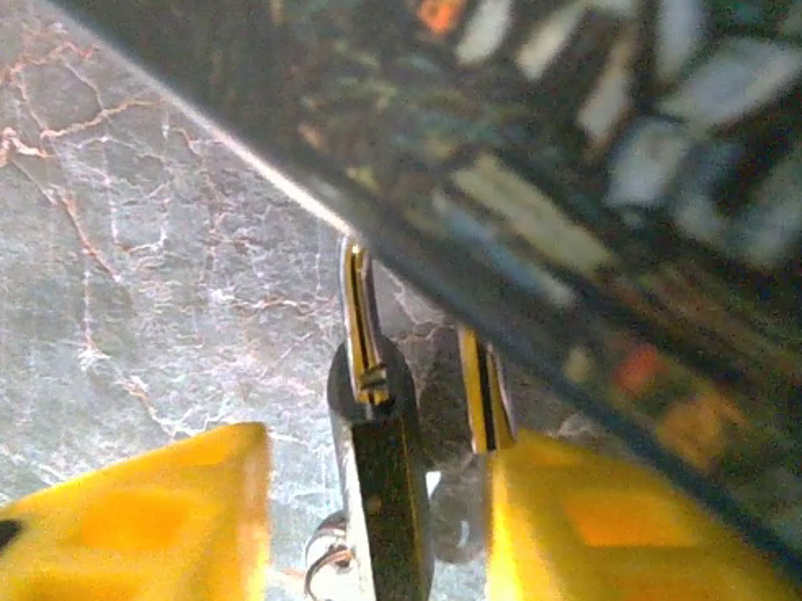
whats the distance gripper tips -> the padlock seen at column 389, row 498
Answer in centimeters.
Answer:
1.1 centimeters.
